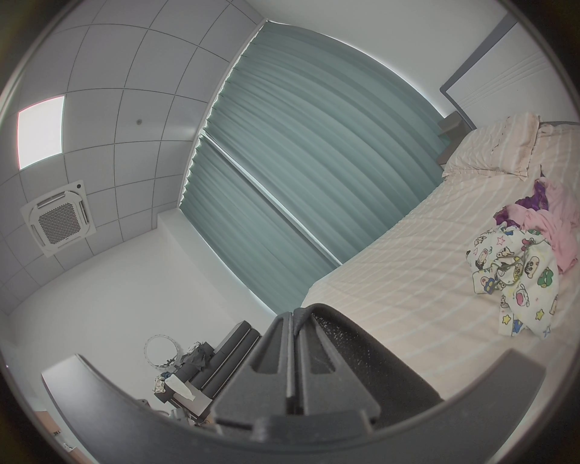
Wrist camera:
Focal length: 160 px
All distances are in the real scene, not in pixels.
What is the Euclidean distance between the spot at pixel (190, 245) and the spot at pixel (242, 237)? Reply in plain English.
Best guess: 1.06 meters.
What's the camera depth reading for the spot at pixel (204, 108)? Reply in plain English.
Around 1.62 meters.
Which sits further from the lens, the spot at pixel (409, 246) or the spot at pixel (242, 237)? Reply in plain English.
I'd go with the spot at pixel (242, 237).
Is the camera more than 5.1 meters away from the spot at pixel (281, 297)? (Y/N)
N.
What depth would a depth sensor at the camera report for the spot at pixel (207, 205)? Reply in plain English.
That's 2.32 meters.
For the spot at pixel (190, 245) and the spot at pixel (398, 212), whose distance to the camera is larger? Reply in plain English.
It would be the spot at pixel (190, 245).
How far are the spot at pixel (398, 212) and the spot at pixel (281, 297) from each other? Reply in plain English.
~1.99 meters
